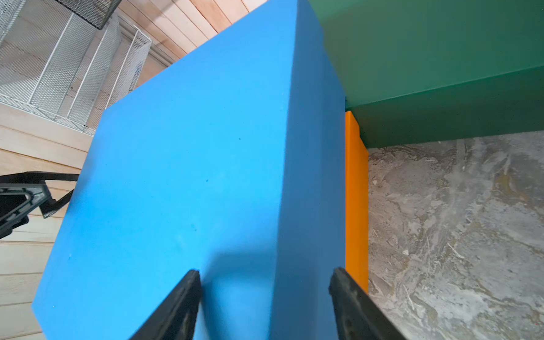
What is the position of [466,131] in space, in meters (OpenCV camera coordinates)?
(0.218, -0.041, 0.235)

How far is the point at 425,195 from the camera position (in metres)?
0.257

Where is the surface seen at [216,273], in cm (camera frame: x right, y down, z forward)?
(-2.6, 4.5, 9.8)

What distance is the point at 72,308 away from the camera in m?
0.176

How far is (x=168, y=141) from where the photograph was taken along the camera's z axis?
0.531 ft

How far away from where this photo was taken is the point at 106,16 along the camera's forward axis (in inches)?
19.38

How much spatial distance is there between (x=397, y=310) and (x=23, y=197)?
427 millimetres

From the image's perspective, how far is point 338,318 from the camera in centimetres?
9.2

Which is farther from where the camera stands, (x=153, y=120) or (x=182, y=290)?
(x=153, y=120)

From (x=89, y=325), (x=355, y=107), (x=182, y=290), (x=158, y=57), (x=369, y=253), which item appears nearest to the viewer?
(x=182, y=290)

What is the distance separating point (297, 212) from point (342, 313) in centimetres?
4.2

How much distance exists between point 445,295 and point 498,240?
7.3cm

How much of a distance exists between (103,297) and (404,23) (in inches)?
13.72

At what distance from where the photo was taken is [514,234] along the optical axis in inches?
8.26

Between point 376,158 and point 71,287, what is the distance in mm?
374

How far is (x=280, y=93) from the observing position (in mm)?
107

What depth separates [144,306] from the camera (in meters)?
0.121

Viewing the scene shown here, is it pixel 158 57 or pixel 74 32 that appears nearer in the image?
pixel 74 32

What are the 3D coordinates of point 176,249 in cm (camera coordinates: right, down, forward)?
(-5.5, 4.2, 11.9)

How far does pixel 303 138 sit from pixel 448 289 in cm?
24.5

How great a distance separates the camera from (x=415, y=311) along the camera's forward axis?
0.774ft

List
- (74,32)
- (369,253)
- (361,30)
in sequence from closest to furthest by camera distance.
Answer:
(361,30) < (369,253) < (74,32)

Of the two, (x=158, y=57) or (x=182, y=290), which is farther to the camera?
(x=158, y=57)
